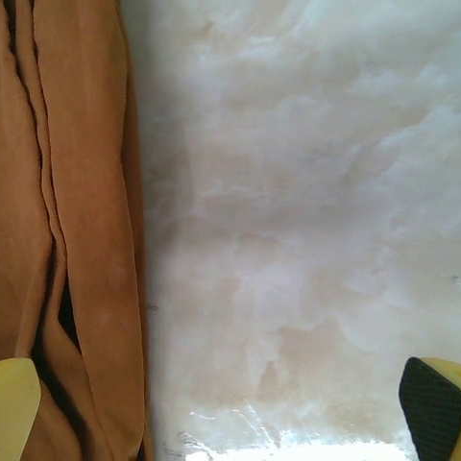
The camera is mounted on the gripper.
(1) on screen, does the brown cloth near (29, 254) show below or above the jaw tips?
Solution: above
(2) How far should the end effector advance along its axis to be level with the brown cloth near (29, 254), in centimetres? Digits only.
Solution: 12.3
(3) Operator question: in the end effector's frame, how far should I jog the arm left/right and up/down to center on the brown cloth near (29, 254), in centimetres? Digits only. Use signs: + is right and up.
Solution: (-11.1, -3.3)
